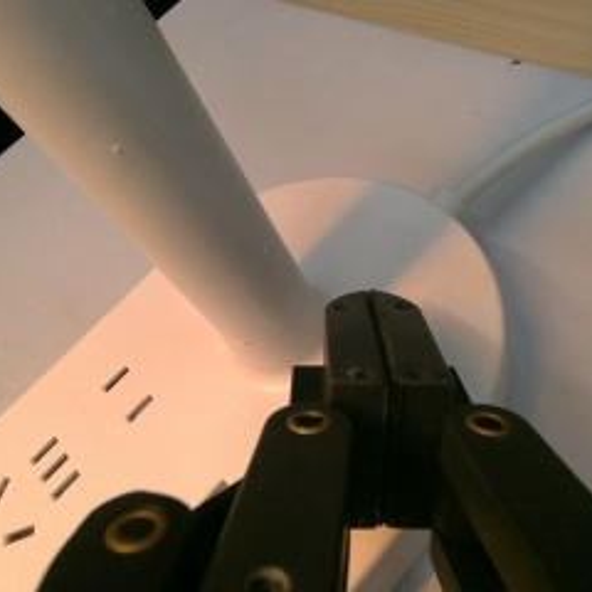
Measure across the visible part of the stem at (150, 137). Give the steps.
Real size ≈ 2.1 cm
Endpoints: (90, 194), (196, 94)
Apparent size = √((196 − 90)² + (194 − 94)²) = 146 px
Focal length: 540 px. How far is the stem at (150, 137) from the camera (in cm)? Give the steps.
Distance = focal length × real size / apparent size = 540 × 2.1 / 146 = 7.8 cm
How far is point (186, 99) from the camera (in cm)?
7.5
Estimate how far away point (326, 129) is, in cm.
21.4
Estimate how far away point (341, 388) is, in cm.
7.4
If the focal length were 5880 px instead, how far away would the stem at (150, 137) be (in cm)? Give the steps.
Distance = focal length × real size / apparent size = 5880 × 2.1 / 146 = 84.6 cm
